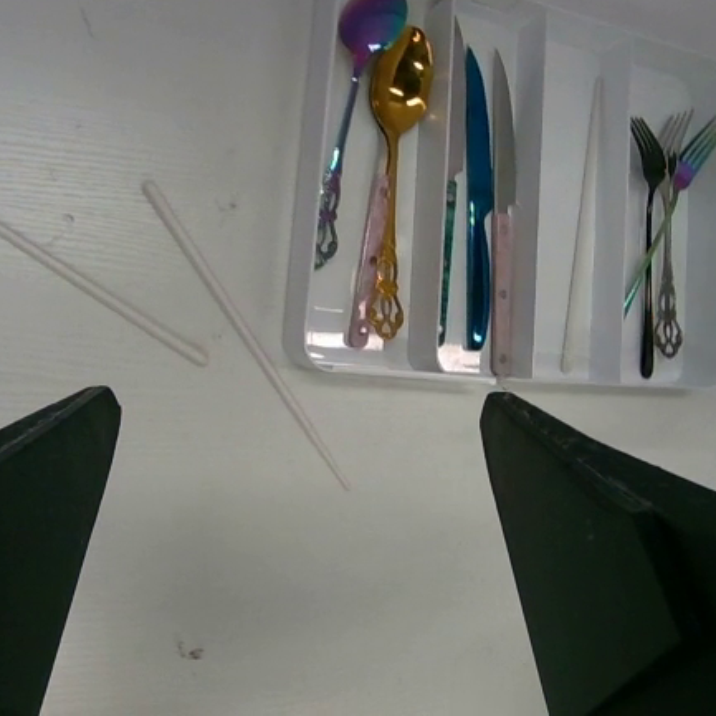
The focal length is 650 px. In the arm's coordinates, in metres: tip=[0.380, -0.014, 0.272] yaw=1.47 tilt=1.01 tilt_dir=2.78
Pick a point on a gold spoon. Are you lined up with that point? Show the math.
Gold spoon: pixel (397, 80)
Going straight down, the gripper lands at: (154, 386)
Error right in the picture ≈ 0.141 m
Error up in the picture ≈ 0.195 m
Picture right, in the arm's axes = (cos(yaw), sin(yaw)) = (cos(1.47), sin(1.47)) = (0.101, 0.995)
Picture up, in the arm's axes = (-sin(yaw), cos(yaw)) = (-0.995, 0.101)
Move = error right × picture right + error up × picture up = 0.141 × (0.101, 0.995) + 0.195 × (-0.995, 0.101) = (-0.180, 0.160) m
Goal = tip + move = (0.380, -0.014) + (-0.180, 0.160) = (0.200, 0.146) m
Distance to move = √((-0.180)² + 0.160²) = 0.241 m
Lined up (within 0.02 m)? 0.241 ≥ 0.02, so no
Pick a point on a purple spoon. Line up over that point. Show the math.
Purple spoon: pixel (372, 12)
Going straight down, the gripper lands at: (154, 386)
Error right in the picture ≈ 0.125 m
Error up in the picture ≈ 0.239 m
Picture right, in the arm's axes = (cos(yaw), sin(yaw)) = (cos(1.47), sin(1.47)) = (0.101, 0.995)
Picture up, in the arm's axes = (-sin(yaw), cos(yaw)) = (-0.995, 0.101)
Move = error right × picture right + error up × picture up = 0.125 × (0.101, 0.995) + 0.239 × (-0.995, 0.101) = (-0.225, 0.149) m
Goal = tip + move = (0.380, -0.014) + (-0.225, 0.149) = (0.155, 0.135) m
Distance to move = √((-0.225)² + 0.149²) = 0.270 m
Already lined up (within 0.02 m)? 0.270 ≥ 0.02, so no
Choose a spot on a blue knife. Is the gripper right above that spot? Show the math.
Blue knife: pixel (477, 171)
Going straight down, the gripper lands at: (154, 386)
Error right in the picture ≈ 0.216 m
Error up in the picture ≈ 0.151 m
Picture right, in the arm's axes = (cos(yaw), sin(yaw)) = (cos(1.47), sin(1.47)) = (0.101, 0.995)
Picture up, in the arm's axes = (-sin(yaw), cos(yaw)) = (-0.995, 0.101)
Move = error right × picture right + error up × picture up = 0.216 × (0.101, 0.995) + 0.151 × (-0.995, 0.101) = (-0.128, 0.230) m
Goal = tip + move = (0.380, -0.014) + (-0.128, 0.230) = (0.252, 0.216) m
Distance to move = √((-0.128)² + 0.230²) = 0.263 m
Lined up (within 0.02 m)? 0.263 ≥ 0.02, so no
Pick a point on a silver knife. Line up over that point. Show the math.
Silver knife: pixel (503, 202)
Going straight down, the gripper lands at: (154, 386)
Error right in the picture ≈ 0.239 m
Error up in the picture ≈ 0.132 m
Picture right, in the arm's axes = (cos(yaw), sin(yaw)) = (cos(1.47), sin(1.47)) = (0.101, 0.995)
Picture up, in the arm's axes = (-sin(yaw), cos(yaw)) = (-0.995, 0.101)
Move = error right × picture right + error up × picture up = 0.239 × (0.101, 0.995) + 0.132 × (-0.995, 0.101) = (-0.107, 0.251) m
Goal = tip + move = (0.380, -0.014) + (-0.107, 0.251) = (0.273, 0.237) m
Distance to move = √((-0.107)² + 0.251²) = 0.273 m
Already lined up (within 0.02 m)? 0.273 ≥ 0.02, so no
